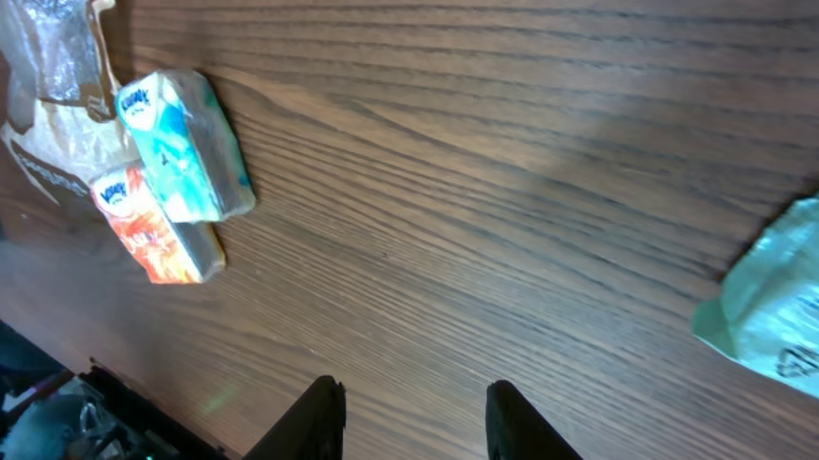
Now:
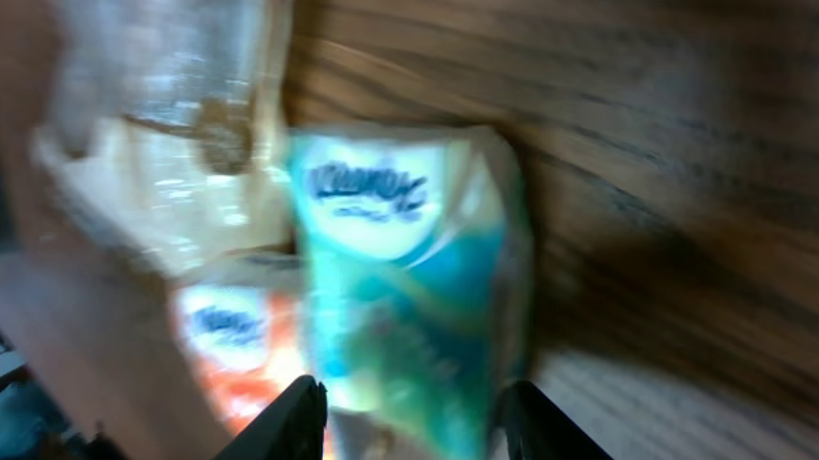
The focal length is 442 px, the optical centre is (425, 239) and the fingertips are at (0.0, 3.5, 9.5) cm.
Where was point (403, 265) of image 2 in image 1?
[156, 127]
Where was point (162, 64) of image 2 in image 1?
[57, 69]
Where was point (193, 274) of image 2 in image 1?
[97, 175]
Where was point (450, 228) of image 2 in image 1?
[161, 105]
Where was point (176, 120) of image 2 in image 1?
[70, 97]
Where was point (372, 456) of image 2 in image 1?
[217, 266]
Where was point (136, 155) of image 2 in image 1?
[53, 120]
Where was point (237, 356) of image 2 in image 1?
[121, 208]
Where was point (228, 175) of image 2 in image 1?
[104, 123]
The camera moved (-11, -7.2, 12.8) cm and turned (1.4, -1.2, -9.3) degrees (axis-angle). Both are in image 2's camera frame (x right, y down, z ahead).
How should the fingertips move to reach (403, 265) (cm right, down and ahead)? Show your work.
Same point in image 1: (156, 127)
Lens distortion: small
Corrected for the turn = (156, 127) rotated by (-1.4, 1.2, 9.3) degrees = (191, 99)
Disparity in x = 191 − 403 = -212 px
Pixels from centre = 191 − 425 = -234 px
Depth = (focal length × move right − pixels from centre × move ahead) ÷ disparity = (442 × (-11) − (-234) × 12.8) ÷ (-212) = (-4862 − (-2995.2)) ÷ (-212) = -1866.8 ÷ (-212) = 8.8 cm
Right of the camera = (x − centre x) × depth ÷ focal length = (403 − 425) × 8.8 ÷ 442 = -0.4 cm
Down from the camera = (y − centre y) × depth ÷ focal length = (265 − 239) × 8.8 ÷ 442 = 0.5 cm
From the fingertips = (right, down, depth) − fingertips = (-0.4, 0.5, 8.8) − (0.0, 3.5, 9.5) = (-0.4, -3.0, -0.7) cm
Is that point where the fingertips would close? no
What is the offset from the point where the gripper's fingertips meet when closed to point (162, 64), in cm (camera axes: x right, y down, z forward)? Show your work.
Same point in image 1: (57, 69)
Lens distortion: too large to triangulate
Depth by eye ≈ 12.7 cm
Right of the camera ≈ -7.7 cm
Down from the camera ≈ -5.1 cm
From the fingertips = (right, down, depth) − fingertips = (-7.7, -5.1, 12.7) − (0.0, 3.5, 9.5) = (-7.7, -8.6, 3.2) cm
Is that point where the fingertips would close? no
